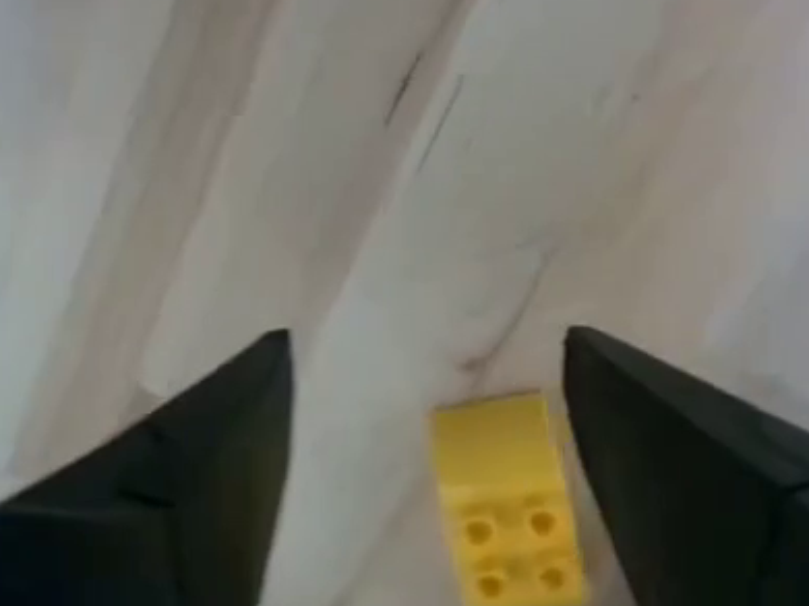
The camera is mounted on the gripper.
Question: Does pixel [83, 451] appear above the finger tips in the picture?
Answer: no

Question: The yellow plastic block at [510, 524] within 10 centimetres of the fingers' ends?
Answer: yes

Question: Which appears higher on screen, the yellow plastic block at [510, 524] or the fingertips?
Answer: the fingertips

